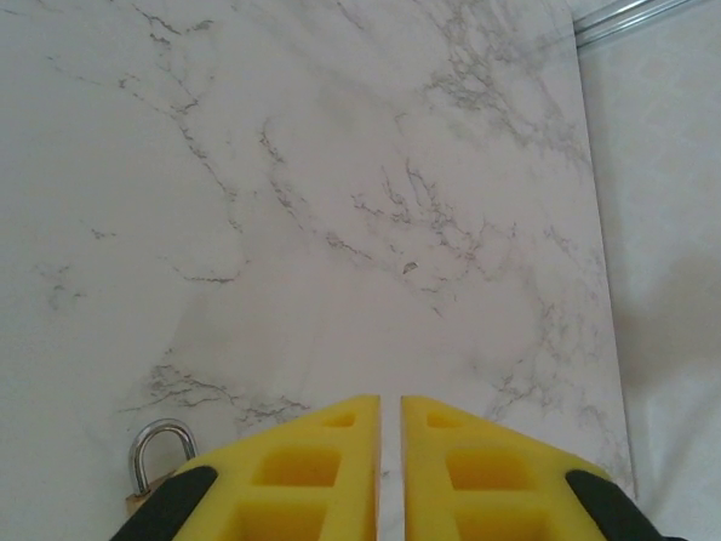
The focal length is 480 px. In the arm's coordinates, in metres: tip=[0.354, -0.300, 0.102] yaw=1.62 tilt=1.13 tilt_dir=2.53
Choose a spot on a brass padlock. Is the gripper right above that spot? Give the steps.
Brass padlock: at (167, 425)
Spot straight below the gripper: (166, 411)
Error right in the image ≈ 0.000 m
Error up in the image ≈ -0.004 m
Image right, in the arm's axes = (cos(yaw), sin(yaw)) = (cos(1.62), sin(1.62)) = (-0.049, 0.999)
Image up, in the arm's axes = (-sin(yaw), cos(yaw)) = (-0.999, -0.049)
Move = error right × image right + error up × image up = 0.000 × (-0.049, 0.999) + (-0.004) × (-0.999, -0.049) = (0.004, 0.000) m
New position = tip + move = (0.354, -0.300) + (0.004, 0.000) = (0.358, -0.300) m
Distance to move = √(0.004² + 0.000²) = 0.004 m
Lined up (within 0.02 m)? 0.004 < 0.02, so yes
